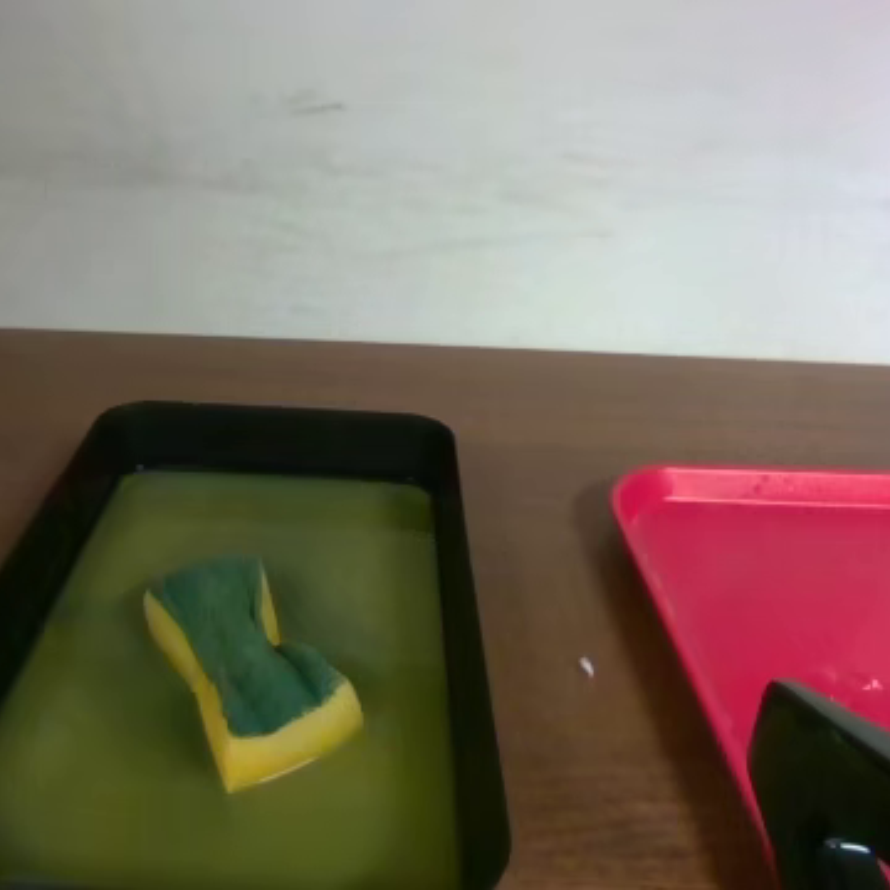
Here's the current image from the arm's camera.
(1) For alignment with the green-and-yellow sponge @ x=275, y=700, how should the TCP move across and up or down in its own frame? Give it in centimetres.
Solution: 2.9 centimetres left; 12.8 centimetres down
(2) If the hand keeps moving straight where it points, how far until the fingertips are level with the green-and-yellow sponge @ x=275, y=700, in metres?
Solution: 0.139 metres
